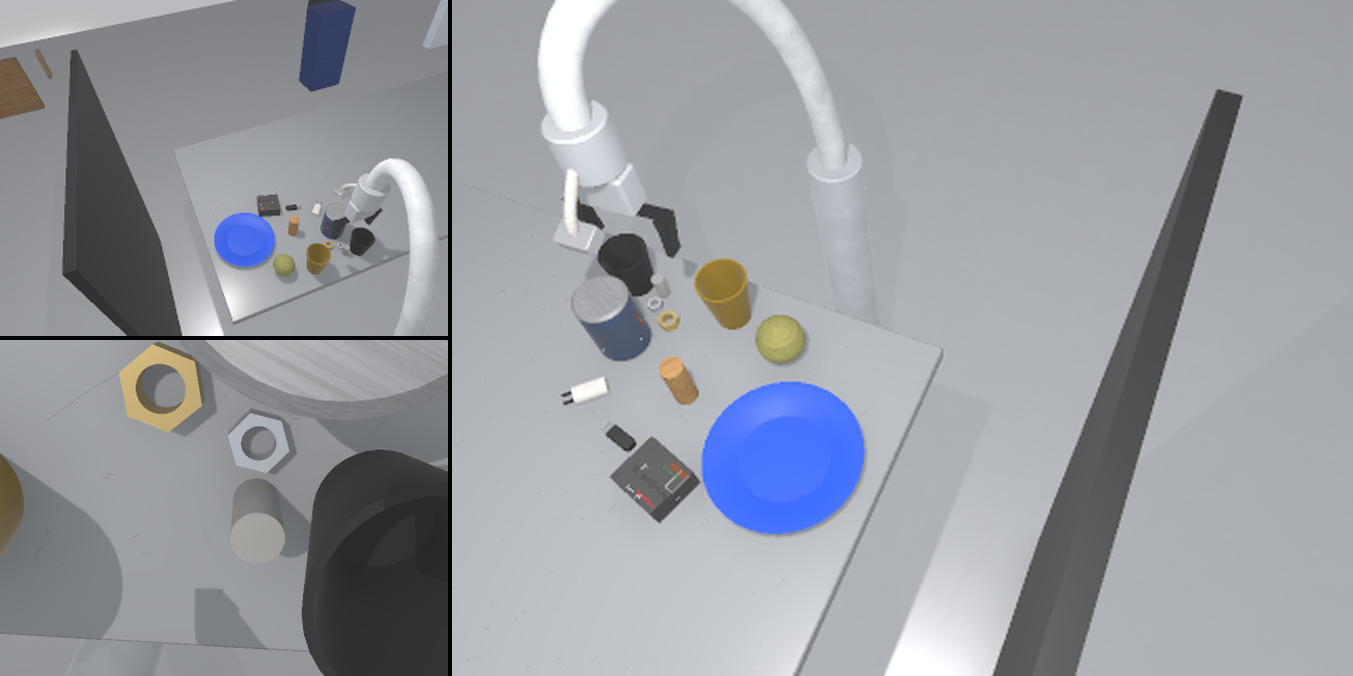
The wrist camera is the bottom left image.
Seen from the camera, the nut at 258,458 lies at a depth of 21 centimeters.
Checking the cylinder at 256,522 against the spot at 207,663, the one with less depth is the cylinder at 256,522.
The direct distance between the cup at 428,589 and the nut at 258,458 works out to 7 centimeters.
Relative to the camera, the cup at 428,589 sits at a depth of 21 centimeters.
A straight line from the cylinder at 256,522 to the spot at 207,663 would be 90 centimeters long.
